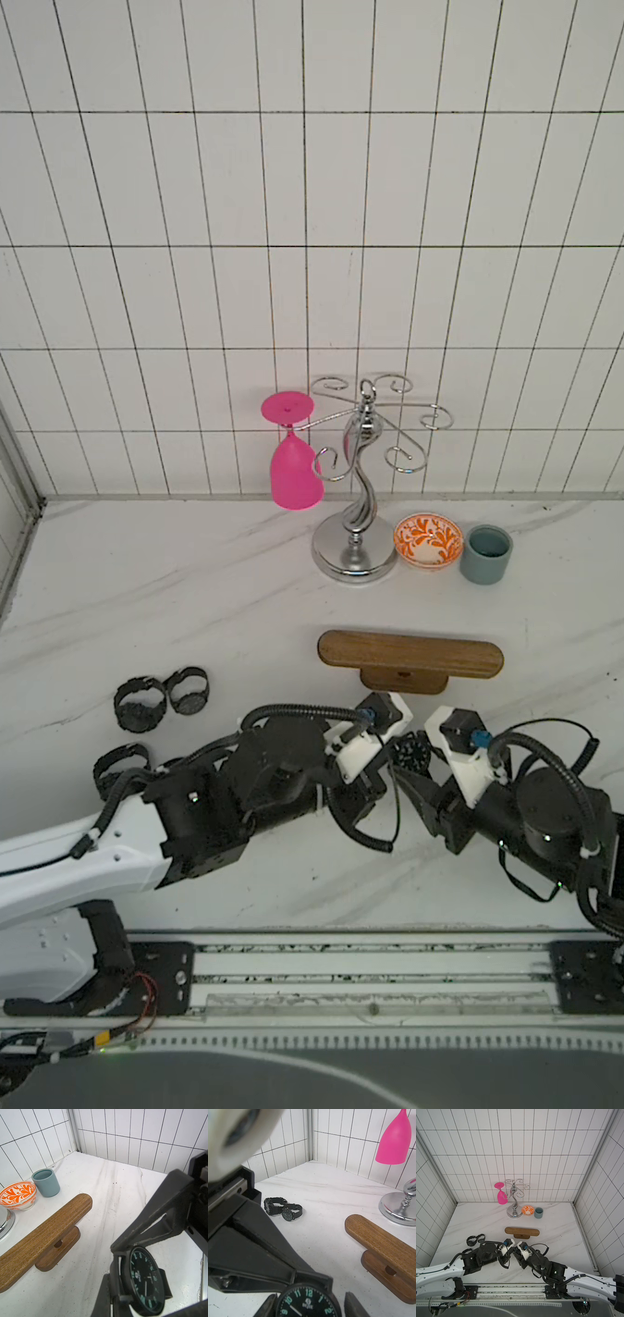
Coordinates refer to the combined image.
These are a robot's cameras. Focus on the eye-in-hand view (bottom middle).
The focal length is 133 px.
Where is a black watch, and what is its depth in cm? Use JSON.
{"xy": [307, 1314], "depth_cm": 7.2}
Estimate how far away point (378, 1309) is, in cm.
25.6
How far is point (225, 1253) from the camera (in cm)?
7.2
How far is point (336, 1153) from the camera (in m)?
0.722
